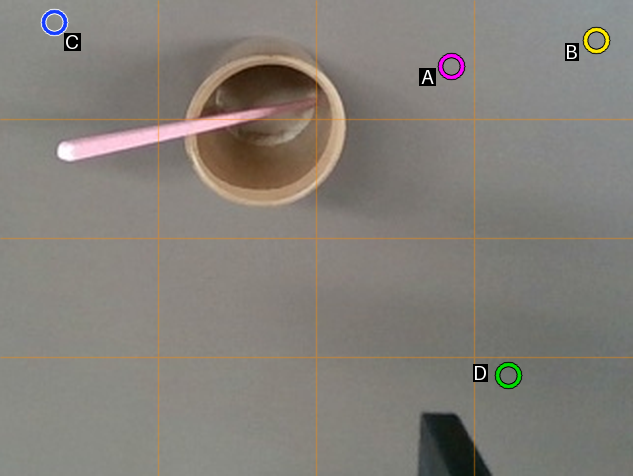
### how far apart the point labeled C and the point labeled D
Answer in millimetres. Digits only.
408

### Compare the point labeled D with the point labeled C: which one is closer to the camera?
point labeled C

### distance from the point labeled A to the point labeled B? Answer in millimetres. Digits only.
97

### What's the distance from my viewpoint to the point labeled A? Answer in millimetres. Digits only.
508

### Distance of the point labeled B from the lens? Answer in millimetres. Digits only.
509

